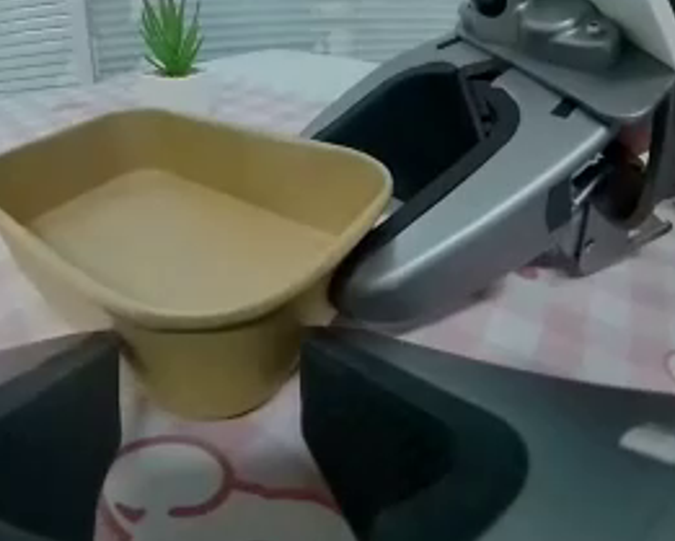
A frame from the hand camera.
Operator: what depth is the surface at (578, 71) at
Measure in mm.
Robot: 125 millimeters.
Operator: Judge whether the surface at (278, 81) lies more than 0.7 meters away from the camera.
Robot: no
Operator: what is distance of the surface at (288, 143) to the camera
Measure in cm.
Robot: Roughly 15 centimeters.
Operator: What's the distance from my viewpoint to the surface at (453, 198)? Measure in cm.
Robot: I'd say 12 centimeters.
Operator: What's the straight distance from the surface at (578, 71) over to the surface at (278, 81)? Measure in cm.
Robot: Close to 45 centimeters.
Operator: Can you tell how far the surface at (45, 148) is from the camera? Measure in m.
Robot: Maybe 0.15 meters.
